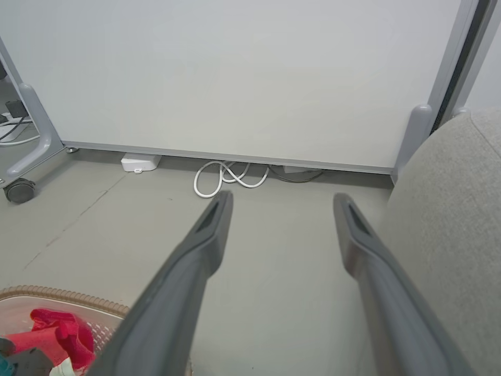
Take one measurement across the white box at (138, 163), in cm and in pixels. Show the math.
Actual size ≈ 9.9 cm
Opposite edges: (120, 162), (157, 165)
Size in the image = √((157 - 120)² + (165 - 162)²) = 37 px
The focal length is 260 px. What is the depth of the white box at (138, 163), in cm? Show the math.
Depth = focal length · actual size / size in the image = 260 · 9.9 / 37 = 69.6 cm
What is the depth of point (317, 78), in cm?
51.6
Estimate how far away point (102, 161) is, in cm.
77.2
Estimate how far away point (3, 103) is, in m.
1.188
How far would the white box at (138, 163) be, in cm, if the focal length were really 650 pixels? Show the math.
Depth = focal length · actual size / size in the image = 650 · 9.9 / 37 = 173.9 cm
